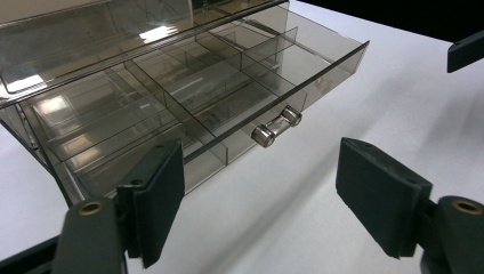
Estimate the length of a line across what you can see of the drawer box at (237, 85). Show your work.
Physical span ≈ 24.1 cm
Opposite edges: (16, 136), (361, 58)
Span in pixels = √((361 − 16)² + (136 − 58)²) = 354 px
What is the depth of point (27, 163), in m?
0.235
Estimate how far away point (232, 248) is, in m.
0.190
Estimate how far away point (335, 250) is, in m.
0.188
